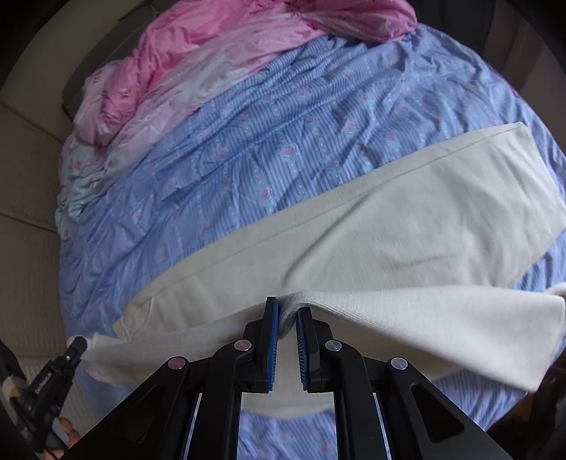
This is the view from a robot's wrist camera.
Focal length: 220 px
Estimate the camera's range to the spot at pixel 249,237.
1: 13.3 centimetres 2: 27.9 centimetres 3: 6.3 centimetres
2: 27.9 centimetres
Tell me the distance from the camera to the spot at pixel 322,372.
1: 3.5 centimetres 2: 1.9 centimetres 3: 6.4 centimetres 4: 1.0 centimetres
3: 6.4 centimetres
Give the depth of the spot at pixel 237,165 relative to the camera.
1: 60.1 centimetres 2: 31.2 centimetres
2: 31.2 centimetres
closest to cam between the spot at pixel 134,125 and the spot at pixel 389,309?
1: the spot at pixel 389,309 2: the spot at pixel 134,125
1: the spot at pixel 389,309
